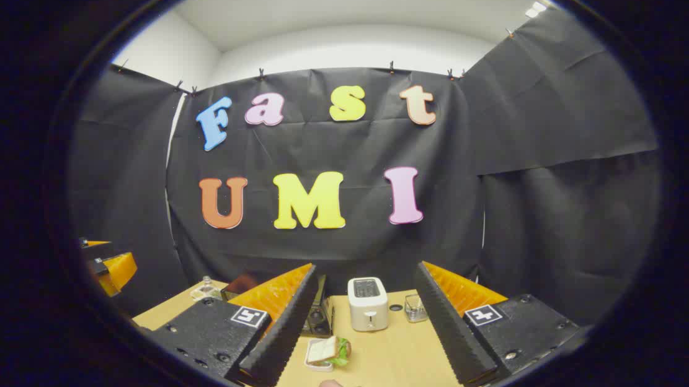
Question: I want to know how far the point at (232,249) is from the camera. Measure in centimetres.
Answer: 90.3

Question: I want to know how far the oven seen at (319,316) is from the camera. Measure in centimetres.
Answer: 47.7

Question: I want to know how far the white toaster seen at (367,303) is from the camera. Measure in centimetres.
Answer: 55.3

